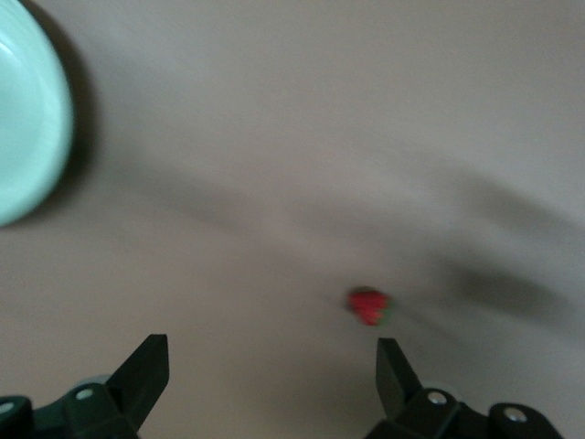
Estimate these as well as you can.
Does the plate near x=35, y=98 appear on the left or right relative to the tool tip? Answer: left
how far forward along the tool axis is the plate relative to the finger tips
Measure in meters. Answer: 0.12
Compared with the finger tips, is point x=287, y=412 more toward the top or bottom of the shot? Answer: bottom
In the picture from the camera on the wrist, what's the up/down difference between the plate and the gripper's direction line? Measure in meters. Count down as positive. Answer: -0.15
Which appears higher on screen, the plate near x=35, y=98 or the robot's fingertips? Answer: the plate near x=35, y=98
